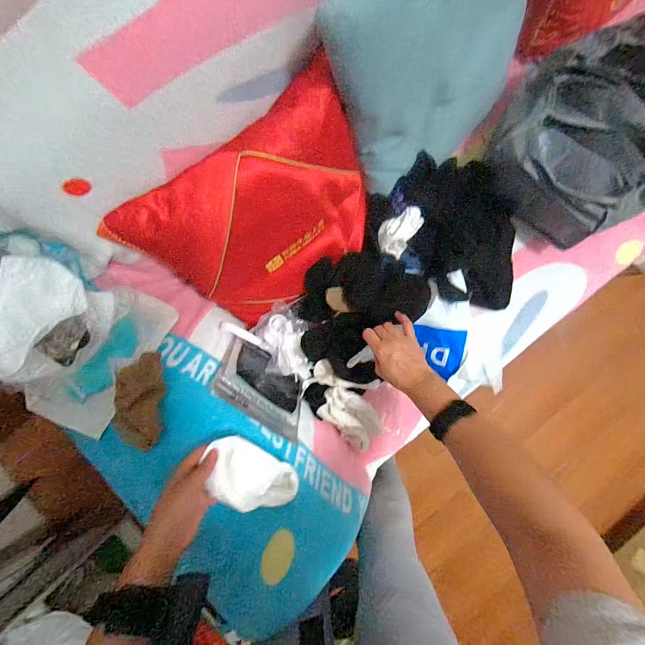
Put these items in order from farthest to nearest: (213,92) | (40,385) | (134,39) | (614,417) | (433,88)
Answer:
(614,417) → (433,88) → (40,385) → (213,92) → (134,39)

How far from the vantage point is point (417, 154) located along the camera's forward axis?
0.540 metres

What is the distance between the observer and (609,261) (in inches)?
25.30

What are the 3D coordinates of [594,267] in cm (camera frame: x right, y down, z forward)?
(60.0, -12.1, 64.5)

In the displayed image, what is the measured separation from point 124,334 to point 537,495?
1.489 metres

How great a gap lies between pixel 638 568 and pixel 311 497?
1.331 metres

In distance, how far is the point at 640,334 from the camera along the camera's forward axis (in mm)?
1140

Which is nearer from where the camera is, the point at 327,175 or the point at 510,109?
the point at 327,175

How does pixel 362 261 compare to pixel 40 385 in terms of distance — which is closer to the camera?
pixel 40 385

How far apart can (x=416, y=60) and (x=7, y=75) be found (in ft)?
1.406

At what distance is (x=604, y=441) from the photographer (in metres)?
1.132

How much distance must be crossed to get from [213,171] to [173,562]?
465 millimetres

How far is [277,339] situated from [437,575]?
3.718 feet

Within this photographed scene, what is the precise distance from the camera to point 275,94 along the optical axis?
1.271 ft

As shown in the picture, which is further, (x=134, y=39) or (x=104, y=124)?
(x=104, y=124)

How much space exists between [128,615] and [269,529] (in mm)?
179

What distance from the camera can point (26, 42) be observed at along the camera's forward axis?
11.07 inches

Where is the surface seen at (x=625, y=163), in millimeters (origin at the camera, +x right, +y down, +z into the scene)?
(546, -286, 527)

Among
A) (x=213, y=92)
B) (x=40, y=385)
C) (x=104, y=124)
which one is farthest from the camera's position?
(x=40, y=385)

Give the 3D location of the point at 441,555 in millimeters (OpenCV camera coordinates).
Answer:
(439, 859, 1090)

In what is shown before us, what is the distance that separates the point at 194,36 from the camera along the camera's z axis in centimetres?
30.7

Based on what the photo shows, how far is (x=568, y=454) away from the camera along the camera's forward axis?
1.095 m

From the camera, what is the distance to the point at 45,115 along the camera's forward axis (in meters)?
0.295
